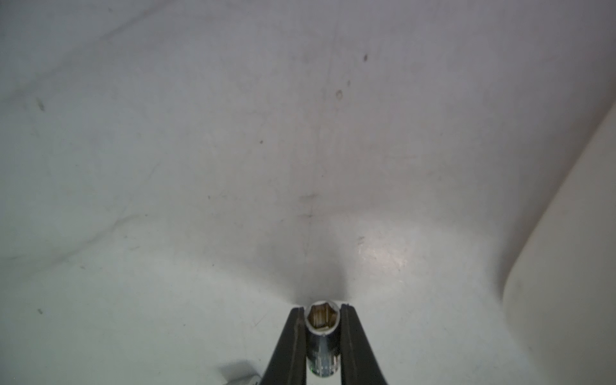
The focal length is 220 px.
Which of these is closer to the viewer: pixel (231, 329) or pixel (127, 211)?
pixel (127, 211)
Judge whether pixel (223, 257) lies more than 5.8 cm away from the camera. Reply YES or NO.
YES
Kindly provide the distance between pixel (231, 329) and pixel (385, 179). (in centimetres) Digits only.
10.0
Let me know the depth of pixel (134, 292). (in centimetres) Digits only.
9.8
what is distance between pixel (491, 44) and pixel (167, 189)
(in centimetres) Digits only.
11.3
Is pixel (385, 179) less than 6 cm away from where the picture was taken? Reply YES or NO.
NO
Say the depth of pixel (491, 44). (in centimetres) Digits only.
6.2
